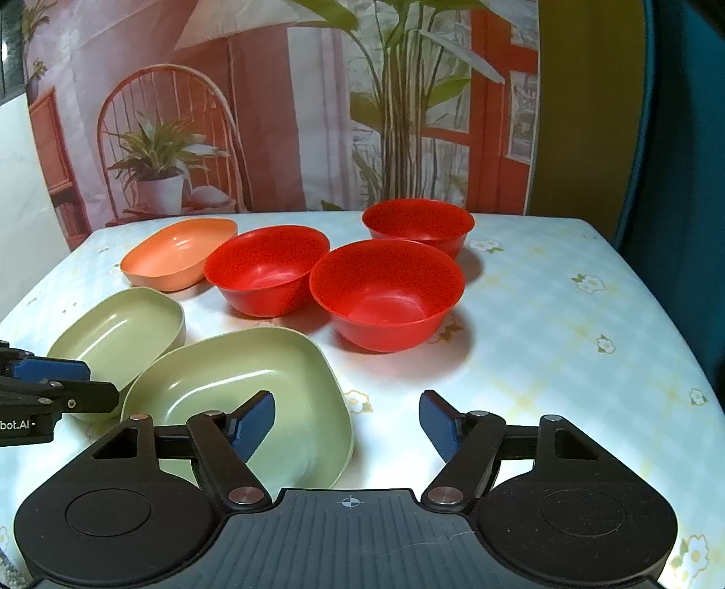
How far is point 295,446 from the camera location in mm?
205

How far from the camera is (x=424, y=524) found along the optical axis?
4.9 cm

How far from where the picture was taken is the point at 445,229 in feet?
1.21

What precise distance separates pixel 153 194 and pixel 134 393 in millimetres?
621

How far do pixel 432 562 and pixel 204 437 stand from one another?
6.1 cm

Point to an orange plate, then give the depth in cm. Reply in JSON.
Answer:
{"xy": [176, 252], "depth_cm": 43.2}

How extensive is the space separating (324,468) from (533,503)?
15.5cm

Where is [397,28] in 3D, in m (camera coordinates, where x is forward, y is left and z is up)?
(0.367, -0.076, 0.429)

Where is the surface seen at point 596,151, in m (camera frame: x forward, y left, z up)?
(0.430, -0.447, 0.294)

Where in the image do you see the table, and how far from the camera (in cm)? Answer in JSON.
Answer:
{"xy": [566, 345], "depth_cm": 24.9}

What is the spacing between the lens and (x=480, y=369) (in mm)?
241

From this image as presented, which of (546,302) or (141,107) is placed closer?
(546,302)

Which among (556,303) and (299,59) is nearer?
(556,303)

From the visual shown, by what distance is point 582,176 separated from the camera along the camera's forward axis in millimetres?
458

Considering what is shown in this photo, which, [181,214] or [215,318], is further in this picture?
[181,214]

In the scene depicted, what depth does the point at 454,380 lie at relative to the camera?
23.6cm

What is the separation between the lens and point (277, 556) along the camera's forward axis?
4.2cm

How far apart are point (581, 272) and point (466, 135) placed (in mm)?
277

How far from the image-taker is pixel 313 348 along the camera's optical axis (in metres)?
0.23
